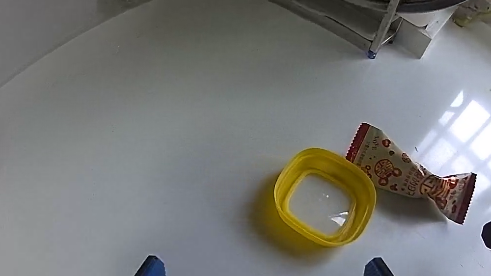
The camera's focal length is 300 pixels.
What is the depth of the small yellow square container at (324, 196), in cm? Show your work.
True size ≈ 7.6 cm
Edges: (282, 170), (366, 224)
Size in pixels = √((366 − 282)² + (224 − 170)²) = 100 px
Distance from the camera = focal length × true size / size in pixels = 300 × 7.6 / 100 = 22.8 cm
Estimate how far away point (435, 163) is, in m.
0.271
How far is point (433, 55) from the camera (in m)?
0.391
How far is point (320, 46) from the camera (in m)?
0.342
